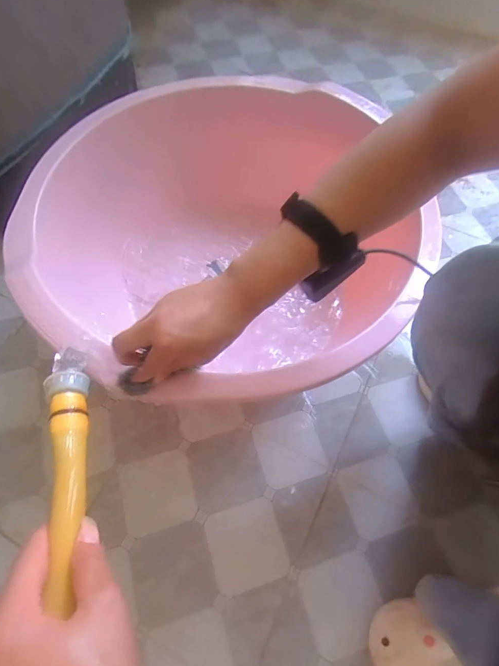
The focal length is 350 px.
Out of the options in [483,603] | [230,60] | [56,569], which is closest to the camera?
[56,569]

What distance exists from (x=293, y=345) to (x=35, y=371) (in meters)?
0.45

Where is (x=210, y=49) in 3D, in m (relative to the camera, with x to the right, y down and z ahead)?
(-0.114, -0.842, 1.051)

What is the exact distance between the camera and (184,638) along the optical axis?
452 millimetres

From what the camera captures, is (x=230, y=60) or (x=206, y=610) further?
(x=230, y=60)

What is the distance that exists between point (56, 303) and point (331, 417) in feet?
1.45

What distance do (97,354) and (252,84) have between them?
1.796 ft

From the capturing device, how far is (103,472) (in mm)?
536

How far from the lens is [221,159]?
680 millimetres

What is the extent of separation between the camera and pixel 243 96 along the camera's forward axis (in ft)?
2.05

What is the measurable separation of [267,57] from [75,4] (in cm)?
64.6

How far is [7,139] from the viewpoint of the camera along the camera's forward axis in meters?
0.60

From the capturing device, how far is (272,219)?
2.375ft

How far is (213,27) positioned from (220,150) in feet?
2.65

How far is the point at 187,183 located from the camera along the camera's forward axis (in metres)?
0.69

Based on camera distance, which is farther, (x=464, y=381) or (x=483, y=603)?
(x=483, y=603)

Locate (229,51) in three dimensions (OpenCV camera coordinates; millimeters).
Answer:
(-61, -846, 1064)

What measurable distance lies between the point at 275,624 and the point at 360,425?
304 millimetres

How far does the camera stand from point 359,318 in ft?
2.03

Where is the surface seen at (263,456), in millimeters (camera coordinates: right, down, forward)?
(21, 196, 553)

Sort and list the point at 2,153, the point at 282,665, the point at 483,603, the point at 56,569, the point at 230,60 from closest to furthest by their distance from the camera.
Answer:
the point at 56,569
the point at 483,603
the point at 282,665
the point at 2,153
the point at 230,60

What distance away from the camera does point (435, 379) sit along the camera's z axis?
28.9 cm

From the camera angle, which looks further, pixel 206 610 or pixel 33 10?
pixel 33 10
